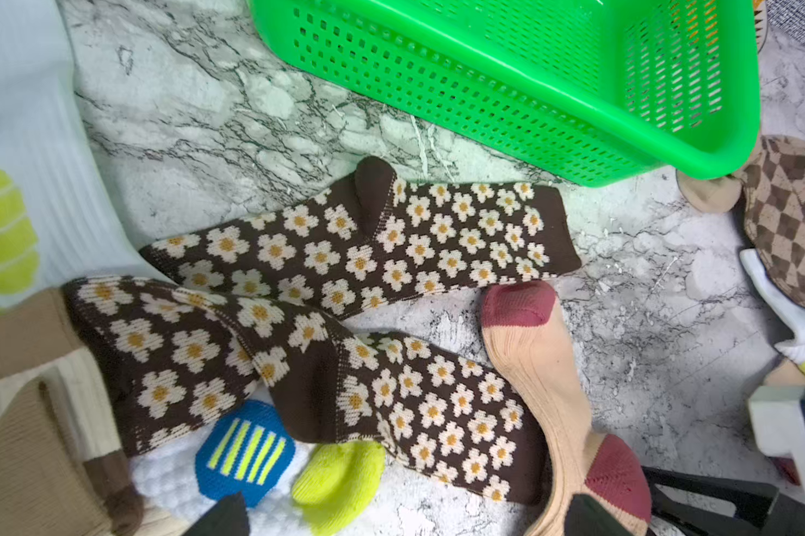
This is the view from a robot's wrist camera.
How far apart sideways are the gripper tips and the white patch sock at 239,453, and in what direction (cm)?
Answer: left 8 centimeters
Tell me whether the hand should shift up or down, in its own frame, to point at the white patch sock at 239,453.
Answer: down
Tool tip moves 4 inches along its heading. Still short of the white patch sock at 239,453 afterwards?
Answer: no
